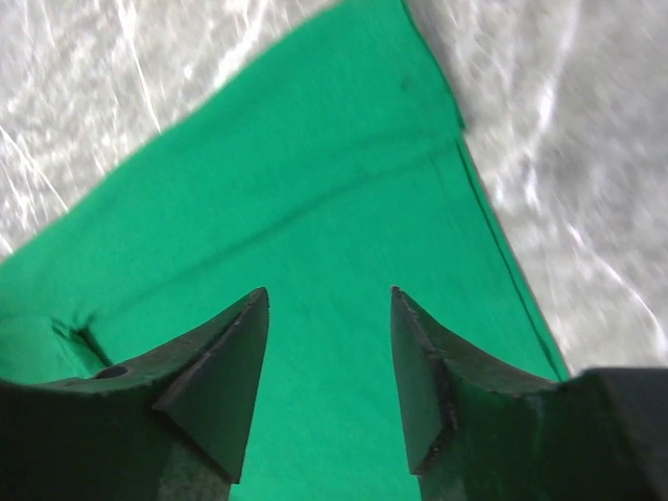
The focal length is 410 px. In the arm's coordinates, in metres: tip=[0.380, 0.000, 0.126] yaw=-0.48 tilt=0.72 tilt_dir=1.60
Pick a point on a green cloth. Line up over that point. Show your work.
Green cloth: pixel (320, 183)
Where the gripper would land: (407, 234)
Offset right in the picture: about -0.056 m
Offset up in the picture: about 0.029 m
Picture right, in the arm's axes = (cos(yaw), sin(yaw)) = (cos(-0.48), sin(-0.48)) = (0.887, -0.462)
Picture up, in the arm's axes = (-sin(yaw), cos(yaw)) = (0.462, 0.887)
Move = offset right * picture right + offset up * picture up = -0.056 * (0.887, -0.462) + 0.029 * (0.462, 0.887) = (-0.036, 0.052) m
New position = tip + move = (0.380, 0.000) + (-0.036, 0.052) = (0.344, 0.052) m
Length of the move = sqrt((-0.036)^2 + 0.052^2) = 0.063 m
Lined up to begin with (within 0.02 m)? 0.063 >= 0.02, so no
